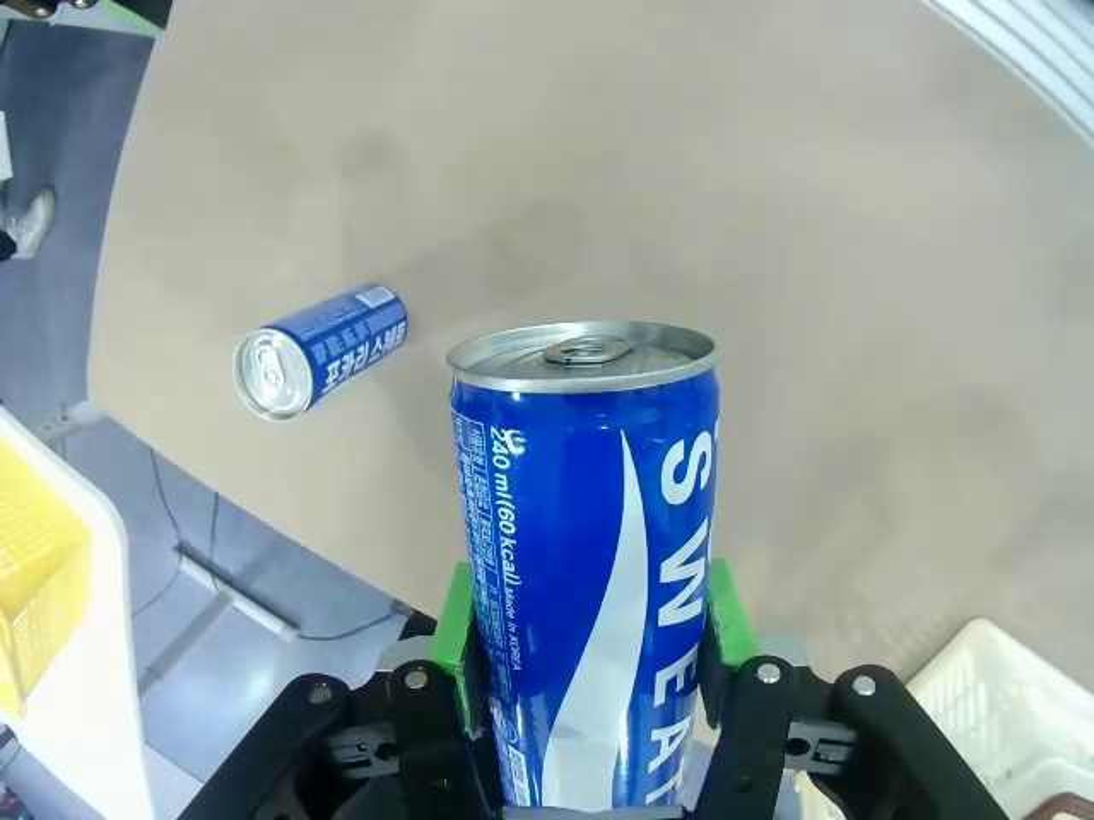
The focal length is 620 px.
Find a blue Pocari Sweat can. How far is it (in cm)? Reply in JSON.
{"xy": [587, 419], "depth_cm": 9.3}
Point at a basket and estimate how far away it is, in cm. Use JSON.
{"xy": [43, 537], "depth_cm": 54.1}
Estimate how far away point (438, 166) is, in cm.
37.4
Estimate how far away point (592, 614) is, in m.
0.103
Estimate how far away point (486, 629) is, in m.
0.115
